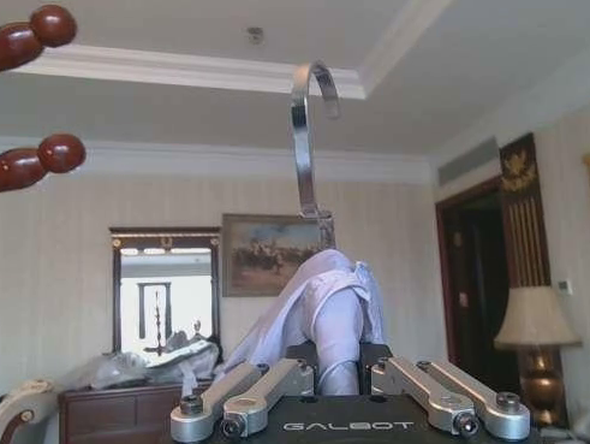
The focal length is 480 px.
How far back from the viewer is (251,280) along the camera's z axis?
11.414 feet

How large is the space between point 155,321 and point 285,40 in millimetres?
1994

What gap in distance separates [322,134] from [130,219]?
58.71 inches

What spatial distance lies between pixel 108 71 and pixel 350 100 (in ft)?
4.475

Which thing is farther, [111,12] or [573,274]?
[573,274]

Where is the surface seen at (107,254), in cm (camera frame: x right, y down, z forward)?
(-128.7, 22.5, 327.6)

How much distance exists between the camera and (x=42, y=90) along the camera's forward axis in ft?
8.538

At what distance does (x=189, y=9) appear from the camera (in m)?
2.182

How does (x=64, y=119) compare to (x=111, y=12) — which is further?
(x=64, y=119)

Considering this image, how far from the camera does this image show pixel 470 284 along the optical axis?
3.758 metres

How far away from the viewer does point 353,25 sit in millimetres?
2375

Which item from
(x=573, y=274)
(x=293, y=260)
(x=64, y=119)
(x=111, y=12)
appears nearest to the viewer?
(x=111, y=12)

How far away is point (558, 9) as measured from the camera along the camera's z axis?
6.836 feet

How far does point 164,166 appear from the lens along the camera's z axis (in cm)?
349.9

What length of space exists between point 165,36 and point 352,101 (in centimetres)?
114.9

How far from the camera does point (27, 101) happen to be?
2720mm

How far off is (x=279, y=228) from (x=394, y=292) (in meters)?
1.066

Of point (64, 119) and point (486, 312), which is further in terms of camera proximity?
point (486, 312)

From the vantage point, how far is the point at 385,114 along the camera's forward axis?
314.8 centimetres

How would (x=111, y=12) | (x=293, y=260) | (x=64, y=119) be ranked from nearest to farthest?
(x=111, y=12) < (x=64, y=119) < (x=293, y=260)

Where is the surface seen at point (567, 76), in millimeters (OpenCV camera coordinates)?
(1514, -807, 2606)

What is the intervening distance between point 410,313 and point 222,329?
4.908 feet

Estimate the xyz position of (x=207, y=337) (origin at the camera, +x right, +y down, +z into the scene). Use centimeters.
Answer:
(-61.2, 80.8, 329.2)
